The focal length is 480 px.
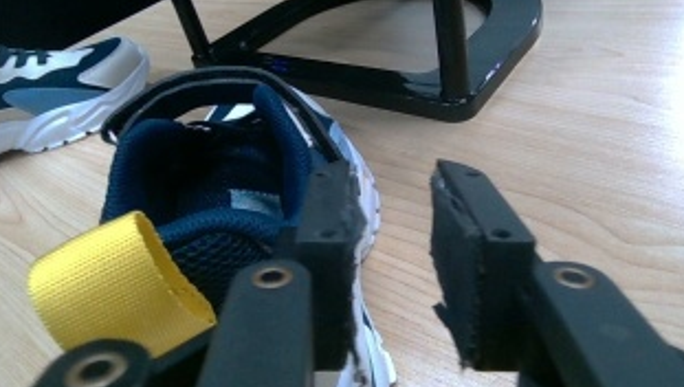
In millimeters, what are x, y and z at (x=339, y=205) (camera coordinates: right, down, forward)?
(0, 2, 84)

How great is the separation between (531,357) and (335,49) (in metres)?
0.36

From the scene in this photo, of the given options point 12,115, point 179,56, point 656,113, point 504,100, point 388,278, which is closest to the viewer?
point 388,278

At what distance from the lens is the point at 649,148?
0.23 m

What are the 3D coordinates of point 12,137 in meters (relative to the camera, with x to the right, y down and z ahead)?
(-0.247, -0.042, 0.360)

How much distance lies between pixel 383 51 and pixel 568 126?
0.17 meters

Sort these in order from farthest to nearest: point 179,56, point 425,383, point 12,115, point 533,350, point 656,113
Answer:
point 179,56 → point 12,115 → point 656,113 → point 425,383 → point 533,350

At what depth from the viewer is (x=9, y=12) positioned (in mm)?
956

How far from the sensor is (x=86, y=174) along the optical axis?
0.33 metres

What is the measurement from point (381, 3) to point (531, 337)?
43.2cm

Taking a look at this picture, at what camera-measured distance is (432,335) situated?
0.18 metres

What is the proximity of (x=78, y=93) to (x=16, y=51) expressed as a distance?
0.185ft

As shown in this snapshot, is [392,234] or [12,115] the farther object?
[12,115]

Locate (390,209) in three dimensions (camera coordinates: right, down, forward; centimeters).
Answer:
(2.4, 0.8, 23.8)

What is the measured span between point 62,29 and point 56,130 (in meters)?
0.83

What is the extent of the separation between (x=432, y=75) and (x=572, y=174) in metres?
0.11

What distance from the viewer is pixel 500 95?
293mm

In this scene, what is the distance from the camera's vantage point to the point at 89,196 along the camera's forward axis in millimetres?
309

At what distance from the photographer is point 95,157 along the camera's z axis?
34.7cm

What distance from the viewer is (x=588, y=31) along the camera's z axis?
1.079 ft

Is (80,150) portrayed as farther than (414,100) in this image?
Yes

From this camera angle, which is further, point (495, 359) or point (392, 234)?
point (392, 234)

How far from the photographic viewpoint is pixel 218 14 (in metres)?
0.54
